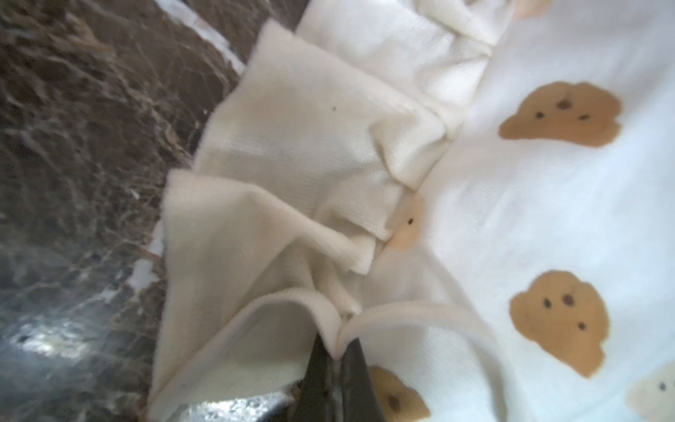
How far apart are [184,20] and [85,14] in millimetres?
28

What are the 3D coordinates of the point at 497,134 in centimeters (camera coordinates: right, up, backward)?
(7.0, 3.1, -10.2)

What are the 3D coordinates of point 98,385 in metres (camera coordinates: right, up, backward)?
(-0.079, -0.055, -0.078)

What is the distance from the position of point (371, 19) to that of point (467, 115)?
0.060m

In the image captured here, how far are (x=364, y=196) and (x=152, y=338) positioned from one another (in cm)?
9.5

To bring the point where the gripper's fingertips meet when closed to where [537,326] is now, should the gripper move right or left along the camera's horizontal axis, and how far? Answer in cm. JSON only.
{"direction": "right", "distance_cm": 7.4}

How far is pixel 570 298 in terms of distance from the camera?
0.086m

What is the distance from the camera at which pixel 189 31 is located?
3.52 inches

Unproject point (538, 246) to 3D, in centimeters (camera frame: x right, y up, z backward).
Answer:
(7.4, -1.2, -8.6)

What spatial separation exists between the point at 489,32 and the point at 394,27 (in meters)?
0.047

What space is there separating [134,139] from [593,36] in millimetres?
177

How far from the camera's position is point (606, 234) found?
8.4 cm

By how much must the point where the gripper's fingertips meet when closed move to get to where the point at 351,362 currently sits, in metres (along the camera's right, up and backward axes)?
(0.005, 0.005, 0.019)

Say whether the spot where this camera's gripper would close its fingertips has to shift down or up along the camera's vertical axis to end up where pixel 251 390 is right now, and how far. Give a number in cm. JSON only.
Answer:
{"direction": "down", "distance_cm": 2.0}

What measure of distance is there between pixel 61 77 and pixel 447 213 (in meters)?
0.138

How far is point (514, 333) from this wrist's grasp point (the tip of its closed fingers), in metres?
0.067

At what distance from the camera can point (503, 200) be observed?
0.088m

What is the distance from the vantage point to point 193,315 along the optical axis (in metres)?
0.089

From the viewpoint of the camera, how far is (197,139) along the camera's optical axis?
0.091 metres

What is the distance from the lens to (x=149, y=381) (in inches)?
3.34

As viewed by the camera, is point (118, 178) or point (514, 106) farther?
point (514, 106)

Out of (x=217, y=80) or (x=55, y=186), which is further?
(x=217, y=80)

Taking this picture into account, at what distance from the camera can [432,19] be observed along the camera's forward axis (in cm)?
10.8

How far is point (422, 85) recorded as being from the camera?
0.108 meters
